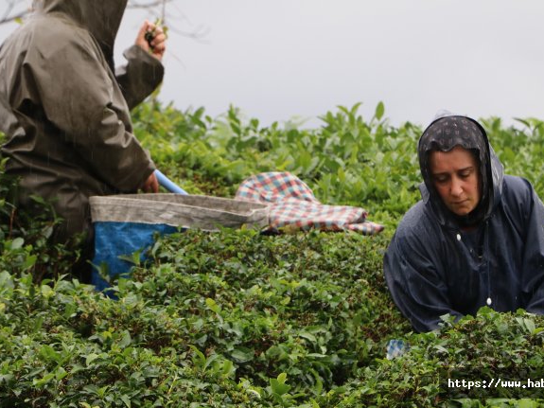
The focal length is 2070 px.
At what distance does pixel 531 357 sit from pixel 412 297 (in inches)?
100

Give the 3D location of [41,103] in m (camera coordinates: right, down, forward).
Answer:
(-1.52, -0.66, 13.64)

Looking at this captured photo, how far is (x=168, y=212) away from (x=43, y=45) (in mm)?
1386

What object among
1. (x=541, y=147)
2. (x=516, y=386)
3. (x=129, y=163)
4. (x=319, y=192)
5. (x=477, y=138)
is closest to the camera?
(x=516, y=386)

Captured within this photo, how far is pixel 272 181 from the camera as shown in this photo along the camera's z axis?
15.7m

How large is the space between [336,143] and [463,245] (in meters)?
9.24

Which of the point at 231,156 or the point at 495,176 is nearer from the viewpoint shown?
the point at 495,176

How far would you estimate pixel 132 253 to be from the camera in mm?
12990

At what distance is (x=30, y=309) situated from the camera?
10.7 m

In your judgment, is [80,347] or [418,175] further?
[418,175]

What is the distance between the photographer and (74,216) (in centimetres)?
1376

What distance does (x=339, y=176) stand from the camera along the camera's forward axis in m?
17.6

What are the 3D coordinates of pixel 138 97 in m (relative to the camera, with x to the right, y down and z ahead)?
(-1.03, -0.82, 15.98)

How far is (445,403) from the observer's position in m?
8.41

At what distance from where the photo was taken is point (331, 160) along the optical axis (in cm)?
1903

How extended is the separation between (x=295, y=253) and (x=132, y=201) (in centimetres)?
118

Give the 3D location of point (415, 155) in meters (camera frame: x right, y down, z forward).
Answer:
(1.36, -0.46, 19.63)

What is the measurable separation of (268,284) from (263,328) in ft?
5.00

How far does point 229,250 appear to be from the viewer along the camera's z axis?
1260 cm

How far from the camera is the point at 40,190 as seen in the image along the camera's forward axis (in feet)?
44.8

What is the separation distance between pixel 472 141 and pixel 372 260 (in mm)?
1938

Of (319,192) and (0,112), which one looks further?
(319,192)

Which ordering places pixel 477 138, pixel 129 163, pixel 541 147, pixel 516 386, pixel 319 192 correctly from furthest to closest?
pixel 541 147 → pixel 319 192 → pixel 129 163 → pixel 477 138 → pixel 516 386
